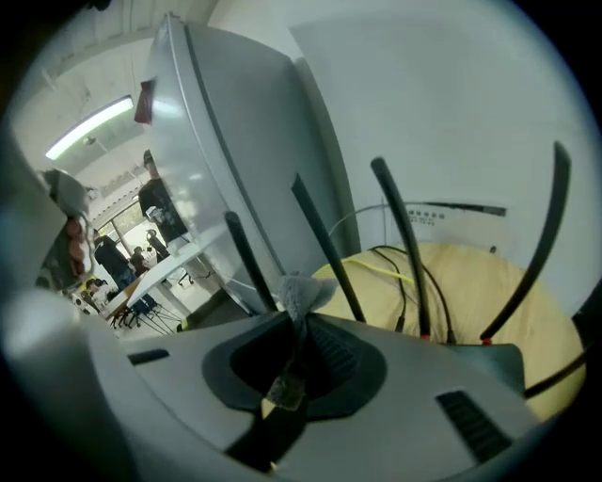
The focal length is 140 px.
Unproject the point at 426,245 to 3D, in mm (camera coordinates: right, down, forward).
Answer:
(302, 12, 275)

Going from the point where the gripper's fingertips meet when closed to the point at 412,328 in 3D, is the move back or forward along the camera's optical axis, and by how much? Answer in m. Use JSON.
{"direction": "forward", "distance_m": 0.047}

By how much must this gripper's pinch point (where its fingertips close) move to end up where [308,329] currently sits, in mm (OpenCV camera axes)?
(12, 12, -13)

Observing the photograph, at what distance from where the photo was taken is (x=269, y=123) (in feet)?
1.04

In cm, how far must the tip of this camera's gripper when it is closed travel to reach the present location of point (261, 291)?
2.8

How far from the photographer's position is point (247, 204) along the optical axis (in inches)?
11.34

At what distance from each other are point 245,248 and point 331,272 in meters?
0.25

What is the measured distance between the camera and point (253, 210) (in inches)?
11.65

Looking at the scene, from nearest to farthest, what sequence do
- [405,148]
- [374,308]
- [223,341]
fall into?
[223,341], [374,308], [405,148]

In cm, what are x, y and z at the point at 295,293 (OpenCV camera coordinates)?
(-0.4, 4.0, 10.2)

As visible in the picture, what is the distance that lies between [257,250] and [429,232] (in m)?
0.42

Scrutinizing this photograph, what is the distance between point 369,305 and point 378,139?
0.36m

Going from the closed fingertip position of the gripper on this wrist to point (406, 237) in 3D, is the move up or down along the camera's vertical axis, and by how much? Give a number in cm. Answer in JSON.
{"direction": "up", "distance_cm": 5.5}

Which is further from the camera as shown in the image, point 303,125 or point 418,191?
point 303,125

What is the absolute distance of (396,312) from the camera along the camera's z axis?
0.602 ft

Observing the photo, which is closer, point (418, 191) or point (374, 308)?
point (374, 308)

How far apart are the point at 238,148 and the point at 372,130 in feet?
1.01

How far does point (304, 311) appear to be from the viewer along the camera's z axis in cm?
9.9

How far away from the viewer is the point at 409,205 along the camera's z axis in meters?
0.30

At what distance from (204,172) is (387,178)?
0.29 meters

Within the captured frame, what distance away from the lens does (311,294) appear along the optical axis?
104 mm

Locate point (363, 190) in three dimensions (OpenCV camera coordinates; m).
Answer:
(0.182, -0.143, 0.379)

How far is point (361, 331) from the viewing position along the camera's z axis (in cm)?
6.7

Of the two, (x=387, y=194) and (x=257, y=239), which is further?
(x=257, y=239)

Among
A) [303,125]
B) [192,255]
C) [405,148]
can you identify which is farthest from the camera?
[192,255]

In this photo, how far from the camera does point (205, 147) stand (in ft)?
0.65

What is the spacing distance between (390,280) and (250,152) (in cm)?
39.1
